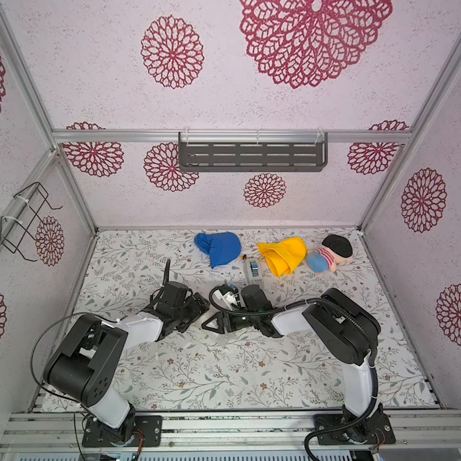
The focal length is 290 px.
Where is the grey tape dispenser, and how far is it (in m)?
(254, 266), 1.050 m
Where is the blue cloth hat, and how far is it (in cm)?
(221, 248), 112.2 cm
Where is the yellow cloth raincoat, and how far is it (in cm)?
(282, 256), 104.5 cm
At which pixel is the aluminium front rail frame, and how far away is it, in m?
(185, 431), 0.772 m
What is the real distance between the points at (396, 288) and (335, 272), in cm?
24.2
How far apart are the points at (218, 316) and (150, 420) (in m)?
0.331
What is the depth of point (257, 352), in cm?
89.5
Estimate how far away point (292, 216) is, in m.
1.254
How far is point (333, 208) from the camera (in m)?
1.216
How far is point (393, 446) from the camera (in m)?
0.732
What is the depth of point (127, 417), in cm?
64.8
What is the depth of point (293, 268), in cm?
105.7
